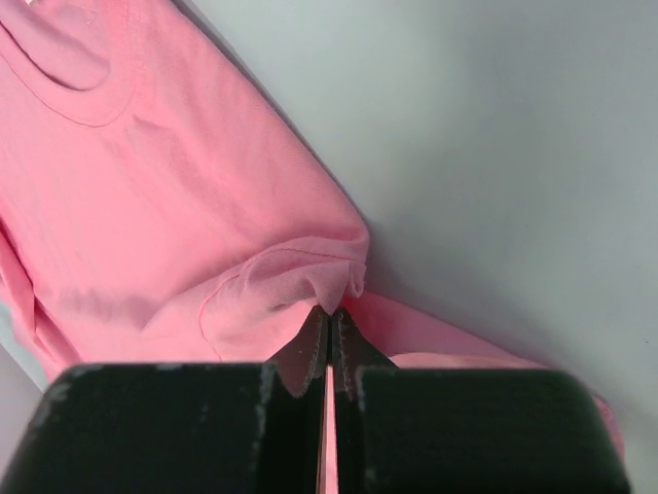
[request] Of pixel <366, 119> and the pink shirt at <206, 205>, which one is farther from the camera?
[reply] I think the pink shirt at <206, 205>.
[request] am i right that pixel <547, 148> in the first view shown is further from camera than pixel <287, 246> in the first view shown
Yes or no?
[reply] no
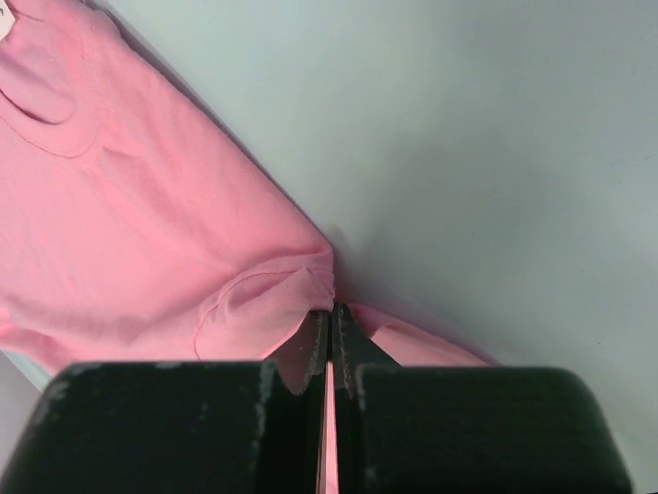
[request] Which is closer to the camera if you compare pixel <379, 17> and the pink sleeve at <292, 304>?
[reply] Pixel <379, 17>.
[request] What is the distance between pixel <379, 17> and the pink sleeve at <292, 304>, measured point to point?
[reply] That's roughly 4.2 inches.
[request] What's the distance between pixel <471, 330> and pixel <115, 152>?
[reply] ~7.7 inches
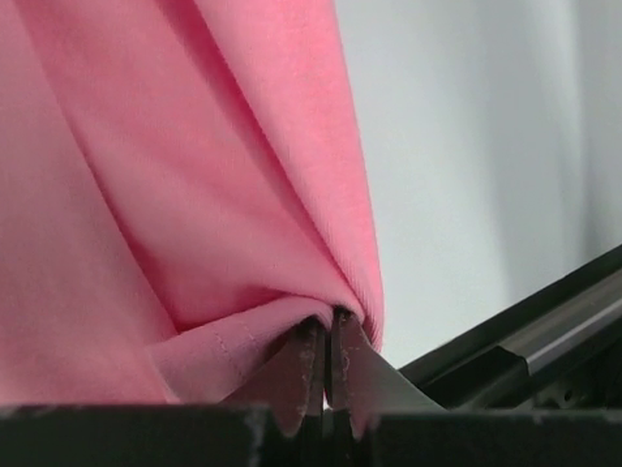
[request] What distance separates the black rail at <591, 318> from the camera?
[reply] The depth is 10.2 inches.
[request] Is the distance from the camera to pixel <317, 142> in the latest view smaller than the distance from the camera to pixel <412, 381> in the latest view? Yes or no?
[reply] yes
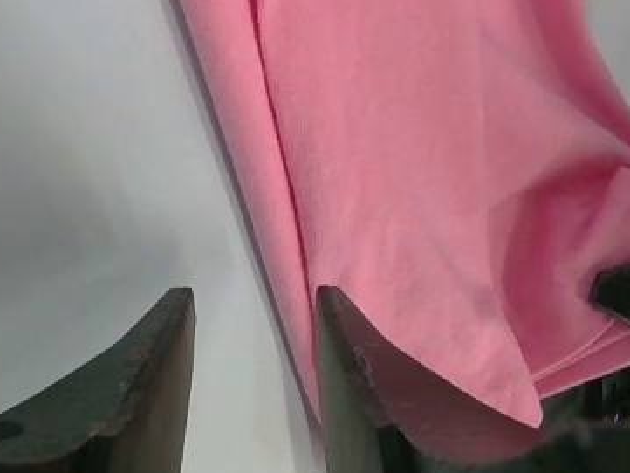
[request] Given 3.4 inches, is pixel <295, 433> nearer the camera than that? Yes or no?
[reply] no
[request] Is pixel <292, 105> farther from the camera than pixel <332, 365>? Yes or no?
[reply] yes
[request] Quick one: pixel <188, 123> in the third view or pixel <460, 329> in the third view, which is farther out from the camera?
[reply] I'd go with pixel <460, 329> in the third view.
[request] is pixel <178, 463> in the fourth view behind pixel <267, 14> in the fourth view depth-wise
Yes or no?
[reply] no
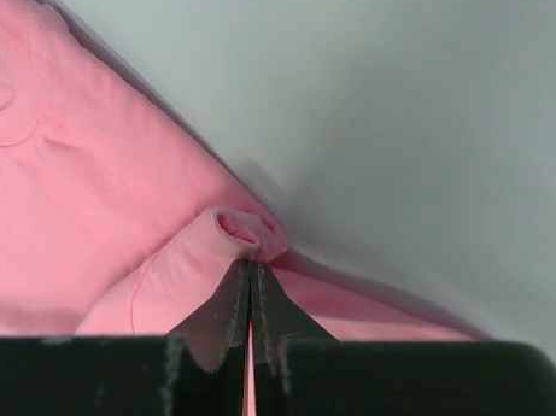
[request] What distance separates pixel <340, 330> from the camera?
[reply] Maybe 6.3 inches.
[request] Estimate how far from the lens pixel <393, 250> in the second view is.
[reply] The camera is 5.3 inches from pixel <393, 250> in the second view.
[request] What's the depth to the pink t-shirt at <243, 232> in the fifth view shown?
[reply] It's about 6.1 inches away.
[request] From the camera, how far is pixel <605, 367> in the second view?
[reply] Approximately 4.6 inches.
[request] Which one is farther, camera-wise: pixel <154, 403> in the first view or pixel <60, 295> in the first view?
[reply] The more distant is pixel <60, 295> in the first view.
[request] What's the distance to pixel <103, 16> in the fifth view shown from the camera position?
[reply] Maybe 6.1 inches.
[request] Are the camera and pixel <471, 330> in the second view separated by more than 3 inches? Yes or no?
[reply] yes
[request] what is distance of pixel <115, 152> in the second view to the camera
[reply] Estimated at 8.3 inches.
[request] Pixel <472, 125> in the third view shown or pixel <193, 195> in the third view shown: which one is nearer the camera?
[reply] Pixel <193, 195> in the third view shown is closer to the camera.
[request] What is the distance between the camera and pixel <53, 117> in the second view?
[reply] About 9.2 inches from the camera.
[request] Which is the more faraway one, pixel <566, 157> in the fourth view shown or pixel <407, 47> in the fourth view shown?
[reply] Pixel <566, 157> in the fourth view shown is the more distant one.
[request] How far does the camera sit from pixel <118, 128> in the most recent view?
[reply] Approximately 6.8 inches.
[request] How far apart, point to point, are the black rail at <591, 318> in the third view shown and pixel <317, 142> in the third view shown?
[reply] 7.9 inches or so.
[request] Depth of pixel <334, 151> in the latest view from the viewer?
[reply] That's 5.4 inches.
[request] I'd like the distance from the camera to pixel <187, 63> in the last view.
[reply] That's 5.8 inches.
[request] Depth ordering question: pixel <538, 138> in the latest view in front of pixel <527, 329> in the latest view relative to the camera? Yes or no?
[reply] yes
